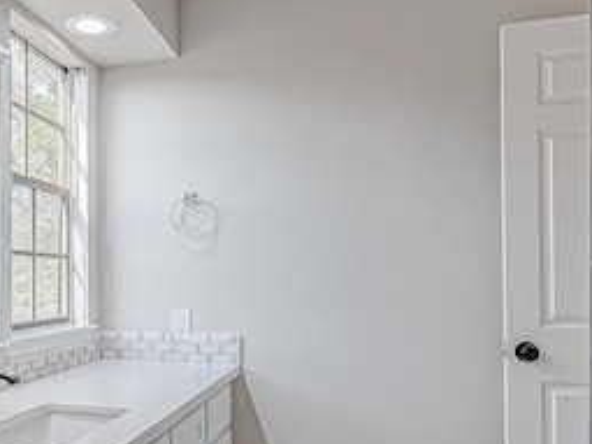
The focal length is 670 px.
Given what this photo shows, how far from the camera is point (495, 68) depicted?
2854 millimetres

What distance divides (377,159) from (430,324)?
70 cm

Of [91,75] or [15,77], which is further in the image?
[91,75]

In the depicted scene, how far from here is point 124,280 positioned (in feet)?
9.83

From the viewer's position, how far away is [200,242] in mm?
2954

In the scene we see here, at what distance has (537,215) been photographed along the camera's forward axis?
2678mm

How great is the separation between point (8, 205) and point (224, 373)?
1059 millimetres

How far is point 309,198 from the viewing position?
114 inches

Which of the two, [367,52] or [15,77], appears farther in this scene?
[367,52]

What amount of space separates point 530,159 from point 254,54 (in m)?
1.18

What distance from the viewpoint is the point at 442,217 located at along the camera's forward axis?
2.84 metres

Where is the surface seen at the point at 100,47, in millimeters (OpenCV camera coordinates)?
(-847, -743, 2836)

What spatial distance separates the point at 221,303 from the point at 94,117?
3.39 ft

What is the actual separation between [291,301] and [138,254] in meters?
0.72

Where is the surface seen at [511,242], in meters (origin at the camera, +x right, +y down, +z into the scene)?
(0.76, 0.09, 2.68)

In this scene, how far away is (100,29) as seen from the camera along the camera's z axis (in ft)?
8.61

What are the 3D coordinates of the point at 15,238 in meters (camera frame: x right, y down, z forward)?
(-1.06, 0.06, 2.39)

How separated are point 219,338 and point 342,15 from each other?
145 cm

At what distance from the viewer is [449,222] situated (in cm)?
284

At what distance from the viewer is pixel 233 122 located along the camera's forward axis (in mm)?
2982
